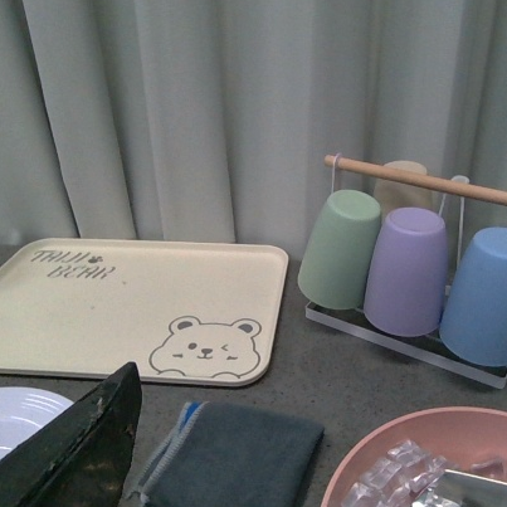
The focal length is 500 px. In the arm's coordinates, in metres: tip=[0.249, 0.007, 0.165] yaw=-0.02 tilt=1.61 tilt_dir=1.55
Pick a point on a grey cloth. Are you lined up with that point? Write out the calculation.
Grey cloth: pixel (220, 484)
Going straight down, the gripper lands: below the picture
Error right in the picture ≈ -0.075 m
Error up in the picture ≈ 0.180 m
Picture right, in the arm's axes = (cos(yaw), sin(yaw)) = (cos(-0.02), sin(-0.02)) = (1.000, -0.020)
Picture up, in the arm's axes = (-sin(yaw), cos(yaw)) = (0.020, 1.000)
Move = error right * picture right + error up * picture up = -0.075 * (1.000, -0.020) + 0.180 * (0.020, 1.000) = (-0.071, 0.181) m
New position = tip + move = (0.249, 0.007) + (-0.071, 0.181) = (0.178, 0.188) m
Distance to move = sqrt((-0.071)^2 + 0.181^2) = 0.194 m
Lined up (within 0.02 m)? 0.194 >= 0.02, so no
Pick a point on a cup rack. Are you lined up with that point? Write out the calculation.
Cup rack: pixel (427, 349)
Going straight down, the gripper lands: below the picture
Error right in the picture ≈ 0.117 m
Error up in the picture ≈ 0.337 m
Picture right, in the arm's axes = (cos(yaw), sin(yaw)) = (cos(-0.02), sin(-0.02)) = (1.000, -0.020)
Picture up, in the arm's axes = (-sin(yaw), cos(yaw)) = (0.020, 1.000)
Move = error right * picture right + error up * picture up = 0.117 * (1.000, -0.020) + 0.337 * (0.020, 1.000) = (0.124, 0.335) m
New position = tip + move = (0.249, 0.007) + (0.124, 0.335) = (0.373, 0.342) m
Distance to move = sqrt(0.124^2 + 0.335^2) = 0.357 m
Lined up (within 0.02 m)? 0.357 >= 0.02, so no
